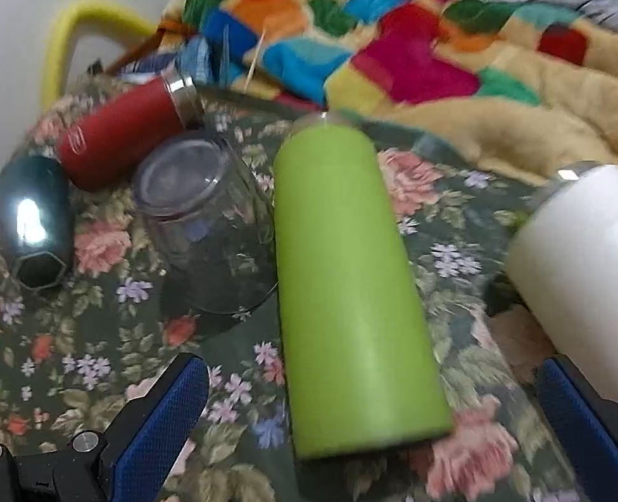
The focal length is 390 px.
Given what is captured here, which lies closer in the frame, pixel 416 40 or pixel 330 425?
pixel 330 425

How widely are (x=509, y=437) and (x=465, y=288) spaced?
3.45 inches

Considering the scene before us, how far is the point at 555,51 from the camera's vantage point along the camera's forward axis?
1.532 feet

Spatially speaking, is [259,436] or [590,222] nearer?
[590,222]

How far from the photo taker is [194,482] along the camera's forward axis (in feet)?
0.582

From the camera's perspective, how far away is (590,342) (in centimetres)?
13.2

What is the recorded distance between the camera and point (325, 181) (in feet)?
0.617

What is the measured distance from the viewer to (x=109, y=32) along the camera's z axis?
3.752 ft

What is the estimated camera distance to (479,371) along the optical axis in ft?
0.601

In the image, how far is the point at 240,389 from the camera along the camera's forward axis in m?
0.201

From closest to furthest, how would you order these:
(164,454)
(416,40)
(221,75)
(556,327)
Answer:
(164,454) < (556,327) < (416,40) < (221,75)

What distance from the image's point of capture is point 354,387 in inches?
5.24

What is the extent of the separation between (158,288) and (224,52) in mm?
444

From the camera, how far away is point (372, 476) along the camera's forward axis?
16.7 centimetres

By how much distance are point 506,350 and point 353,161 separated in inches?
5.11

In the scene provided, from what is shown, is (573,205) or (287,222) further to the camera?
(287,222)

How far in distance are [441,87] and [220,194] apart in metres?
0.392

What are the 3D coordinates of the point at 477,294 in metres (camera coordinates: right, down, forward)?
(0.094, 0.025, 0.205)

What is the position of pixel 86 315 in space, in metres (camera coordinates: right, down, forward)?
(-0.161, 0.045, 0.245)

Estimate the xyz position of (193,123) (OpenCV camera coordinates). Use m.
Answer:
(-0.100, -0.107, 0.310)

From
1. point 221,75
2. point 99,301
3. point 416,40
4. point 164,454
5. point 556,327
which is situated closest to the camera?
point 164,454

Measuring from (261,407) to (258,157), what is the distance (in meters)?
0.180

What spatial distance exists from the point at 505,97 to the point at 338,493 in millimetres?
487
